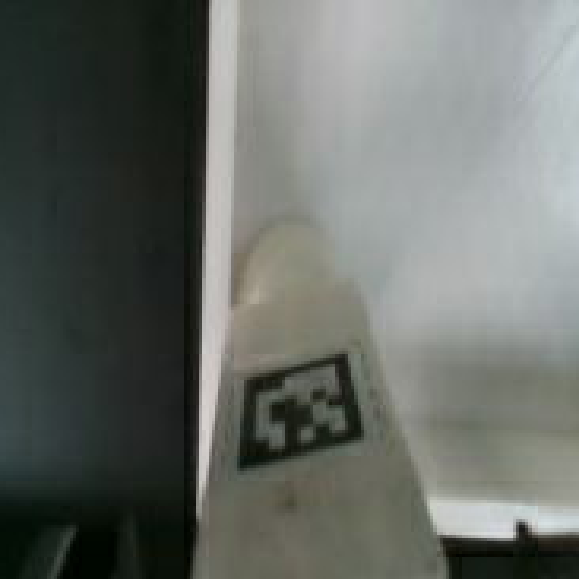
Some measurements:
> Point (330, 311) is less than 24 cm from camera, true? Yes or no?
yes
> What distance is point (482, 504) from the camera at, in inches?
5.5 in
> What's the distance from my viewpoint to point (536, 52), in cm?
14.2 cm
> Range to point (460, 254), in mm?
152 mm
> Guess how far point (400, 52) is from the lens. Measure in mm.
139 mm
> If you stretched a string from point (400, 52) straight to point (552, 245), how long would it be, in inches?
2.3 in
